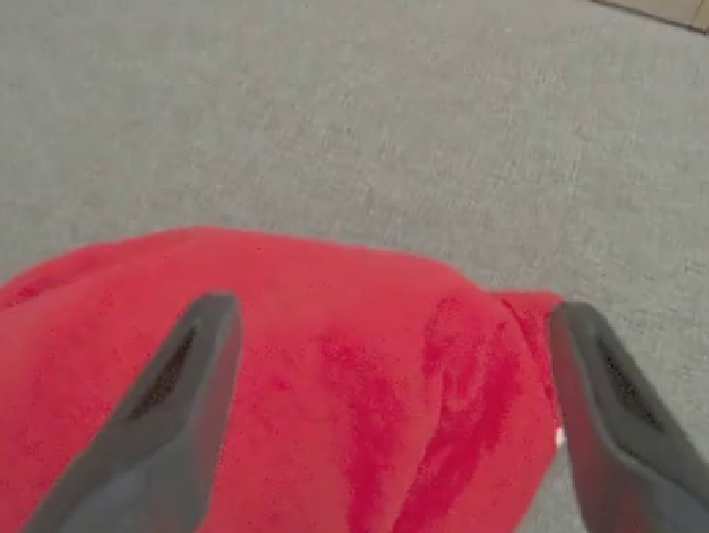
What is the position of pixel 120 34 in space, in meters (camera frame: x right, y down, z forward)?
(-0.093, -0.093, 0.312)

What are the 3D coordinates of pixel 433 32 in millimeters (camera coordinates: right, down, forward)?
(34, -98, 326)

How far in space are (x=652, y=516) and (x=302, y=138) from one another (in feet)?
0.746

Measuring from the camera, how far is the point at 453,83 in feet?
1.014

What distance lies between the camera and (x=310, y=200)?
10.70 inches

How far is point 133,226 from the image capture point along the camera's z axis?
263 millimetres

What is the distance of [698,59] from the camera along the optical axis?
330 millimetres

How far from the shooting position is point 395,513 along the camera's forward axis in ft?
0.565

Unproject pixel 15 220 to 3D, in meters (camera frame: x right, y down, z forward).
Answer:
(-0.113, -0.015, 0.262)

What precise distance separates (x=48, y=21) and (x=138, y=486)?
0.282 metres

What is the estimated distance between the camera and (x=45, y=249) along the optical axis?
25.7 cm

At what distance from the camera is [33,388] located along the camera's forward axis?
0.498 ft

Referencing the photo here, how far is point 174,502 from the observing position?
0.085m

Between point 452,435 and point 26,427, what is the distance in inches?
3.85

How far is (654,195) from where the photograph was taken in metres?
0.282
